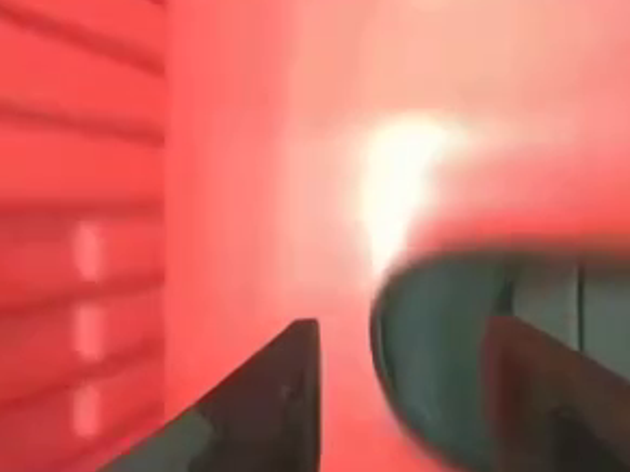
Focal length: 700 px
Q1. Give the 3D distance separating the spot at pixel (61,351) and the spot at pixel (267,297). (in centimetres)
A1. 9.9 cm

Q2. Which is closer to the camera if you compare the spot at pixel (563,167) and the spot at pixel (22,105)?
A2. the spot at pixel (22,105)

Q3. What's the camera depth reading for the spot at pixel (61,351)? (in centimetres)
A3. 26.8 cm

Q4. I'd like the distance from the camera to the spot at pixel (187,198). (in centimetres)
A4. 33.9 cm

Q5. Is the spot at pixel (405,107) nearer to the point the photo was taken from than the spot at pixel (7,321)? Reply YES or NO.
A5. NO

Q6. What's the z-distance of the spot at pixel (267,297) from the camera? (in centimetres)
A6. 33.2 cm

